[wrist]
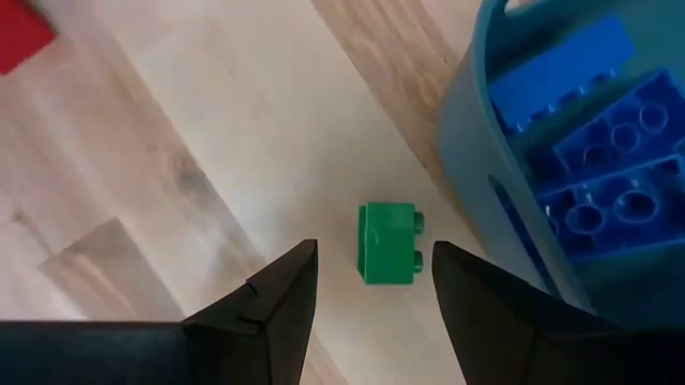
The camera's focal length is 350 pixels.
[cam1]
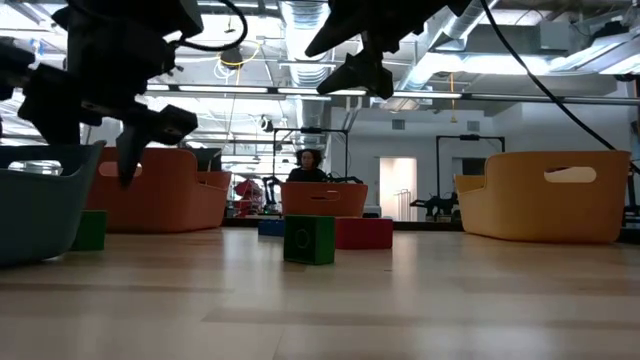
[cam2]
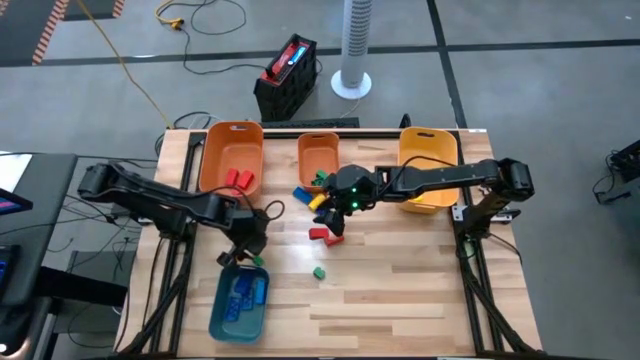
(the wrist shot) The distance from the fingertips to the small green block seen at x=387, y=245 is 1.1 inches.
